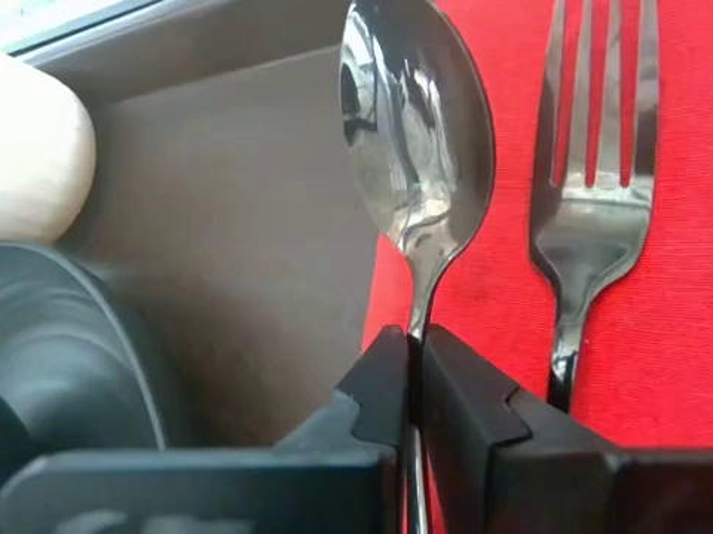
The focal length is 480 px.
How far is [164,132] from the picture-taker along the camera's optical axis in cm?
19.8

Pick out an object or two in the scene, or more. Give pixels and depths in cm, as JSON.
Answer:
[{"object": "spoon", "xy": [416, 120], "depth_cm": 9.9}, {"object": "fork", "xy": [594, 227], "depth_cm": 10.0}, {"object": "plate", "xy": [21, 341], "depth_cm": 18.3}]

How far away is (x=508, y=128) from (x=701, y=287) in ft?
0.18

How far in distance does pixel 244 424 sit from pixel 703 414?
0.12 meters

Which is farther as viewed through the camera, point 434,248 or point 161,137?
point 161,137

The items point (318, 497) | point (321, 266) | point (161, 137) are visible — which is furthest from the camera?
point (161, 137)

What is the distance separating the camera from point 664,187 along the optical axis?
94 millimetres

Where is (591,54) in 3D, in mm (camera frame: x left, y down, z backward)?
(-51, -46, -101)

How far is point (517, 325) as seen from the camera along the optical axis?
106 millimetres

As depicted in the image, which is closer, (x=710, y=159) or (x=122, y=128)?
(x=710, y=159)

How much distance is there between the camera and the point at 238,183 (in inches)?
6.74

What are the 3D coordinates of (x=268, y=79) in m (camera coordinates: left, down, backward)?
(0.031, -0.067, -0.172)

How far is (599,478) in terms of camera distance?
0.03 meters

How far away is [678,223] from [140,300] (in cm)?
17.7

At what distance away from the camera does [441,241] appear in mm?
99

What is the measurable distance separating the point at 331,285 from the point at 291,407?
0.124ft

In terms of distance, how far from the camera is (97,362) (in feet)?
0.56

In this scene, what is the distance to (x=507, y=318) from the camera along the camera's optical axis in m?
0.11
